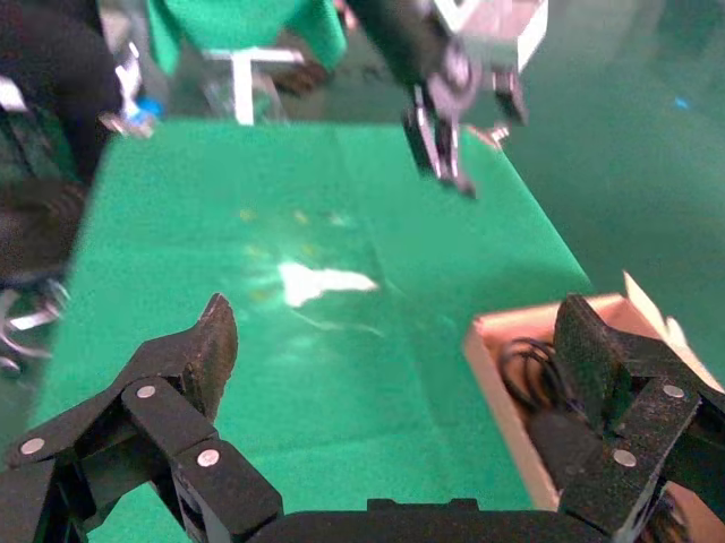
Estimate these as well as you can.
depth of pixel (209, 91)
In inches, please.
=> Roughly 91.2 inches from the viewpoint.
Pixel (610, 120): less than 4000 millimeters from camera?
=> Yes.
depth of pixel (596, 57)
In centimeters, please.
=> That's 309.0 centimeters.
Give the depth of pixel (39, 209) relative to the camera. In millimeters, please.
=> The camera is 1006 millimeters from pixel (39, 209).
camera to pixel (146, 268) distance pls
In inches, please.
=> 21.1 inches from the camera.
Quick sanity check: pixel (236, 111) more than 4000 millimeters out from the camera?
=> No.
